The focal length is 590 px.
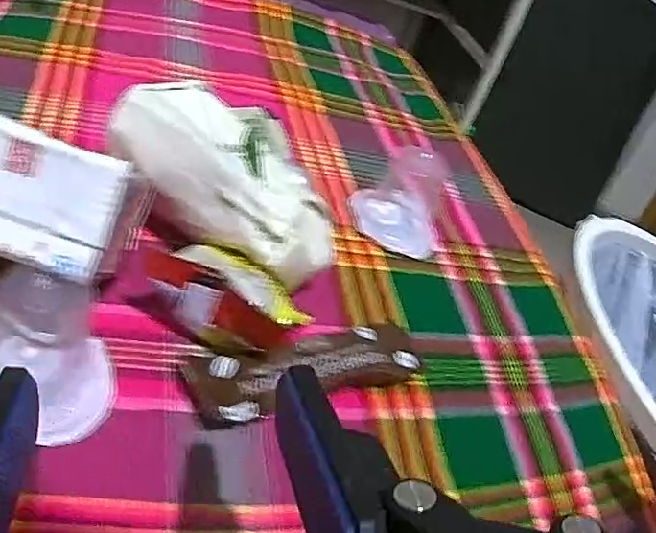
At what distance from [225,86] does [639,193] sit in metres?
1.631

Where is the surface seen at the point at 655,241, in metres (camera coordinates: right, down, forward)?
(0.278, -0.015, 0.439)

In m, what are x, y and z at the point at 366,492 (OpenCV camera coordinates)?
(0.007, 0.033, 0.084)

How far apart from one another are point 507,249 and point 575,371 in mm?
83

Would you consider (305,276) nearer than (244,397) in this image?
No

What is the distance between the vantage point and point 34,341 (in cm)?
14.2

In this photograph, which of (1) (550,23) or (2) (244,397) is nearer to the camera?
(2) (244,397)

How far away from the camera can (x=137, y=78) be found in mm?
304

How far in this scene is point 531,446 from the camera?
0.752ft

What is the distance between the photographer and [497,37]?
0.995 meters

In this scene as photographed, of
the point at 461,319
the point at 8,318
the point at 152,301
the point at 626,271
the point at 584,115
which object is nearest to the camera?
the point at 8,318

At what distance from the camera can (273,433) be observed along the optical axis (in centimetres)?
18.4

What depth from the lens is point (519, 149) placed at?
57.62 inches

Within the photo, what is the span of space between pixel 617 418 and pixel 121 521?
237 mm

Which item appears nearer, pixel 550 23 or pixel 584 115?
pixel 550 23

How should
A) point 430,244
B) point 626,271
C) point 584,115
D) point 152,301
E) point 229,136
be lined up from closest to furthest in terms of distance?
point 152,301, point 229,136, point 430,244, point 626,271, point 584,115

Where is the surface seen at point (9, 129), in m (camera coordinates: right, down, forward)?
(-0.080, -0.035, 0.131)

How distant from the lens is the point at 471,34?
114.7 cm

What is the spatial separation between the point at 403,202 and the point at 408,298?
0.068 meters

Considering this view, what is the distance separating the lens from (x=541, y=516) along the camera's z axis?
20.5 centimetres

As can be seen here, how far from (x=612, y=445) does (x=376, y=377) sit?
0.135 meters

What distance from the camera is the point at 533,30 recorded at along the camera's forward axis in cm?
127.0

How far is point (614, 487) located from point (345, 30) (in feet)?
1.286
